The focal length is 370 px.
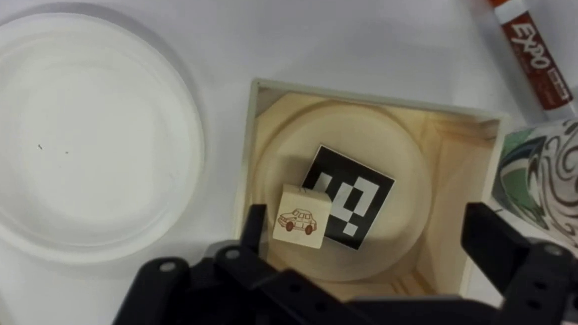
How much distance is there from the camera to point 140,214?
0.24 metres

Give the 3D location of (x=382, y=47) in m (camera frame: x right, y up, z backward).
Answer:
(0.059, 0.072, -0.228)

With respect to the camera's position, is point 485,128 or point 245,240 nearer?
point 245,240

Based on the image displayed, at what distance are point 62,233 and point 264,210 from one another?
169 millimetres

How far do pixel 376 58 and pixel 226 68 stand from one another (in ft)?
0.31

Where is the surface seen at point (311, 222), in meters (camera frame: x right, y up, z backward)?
(0.013, -0.034, -0.209)

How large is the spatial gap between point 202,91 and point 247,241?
0.13 metres

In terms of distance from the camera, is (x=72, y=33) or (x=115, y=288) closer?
(x=72, y=33)

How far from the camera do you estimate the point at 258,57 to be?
0.23 m

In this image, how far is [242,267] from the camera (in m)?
0.11

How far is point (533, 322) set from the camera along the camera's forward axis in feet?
0.25

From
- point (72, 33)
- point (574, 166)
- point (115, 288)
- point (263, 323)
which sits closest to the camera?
point (263, 323)

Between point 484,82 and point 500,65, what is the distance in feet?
0.05

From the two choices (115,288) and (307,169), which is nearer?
(307,169)

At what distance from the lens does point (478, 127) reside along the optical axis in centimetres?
18.2

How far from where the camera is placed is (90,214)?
0.24 m

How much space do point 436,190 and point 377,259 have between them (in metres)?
0.06

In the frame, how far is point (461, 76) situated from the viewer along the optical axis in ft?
0.76

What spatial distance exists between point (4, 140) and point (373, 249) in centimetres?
24.4

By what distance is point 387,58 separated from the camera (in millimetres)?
229

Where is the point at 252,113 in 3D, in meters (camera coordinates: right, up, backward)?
(-0.017, 0.023, -0.177)

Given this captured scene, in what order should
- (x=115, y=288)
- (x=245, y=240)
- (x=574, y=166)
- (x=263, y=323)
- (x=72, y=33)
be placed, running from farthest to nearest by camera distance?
(x=115, y=288), (x=72, y=33), (x=574, y=166), (x=245, y=240), (x=263, y=323)

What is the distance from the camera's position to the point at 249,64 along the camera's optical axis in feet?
0.75
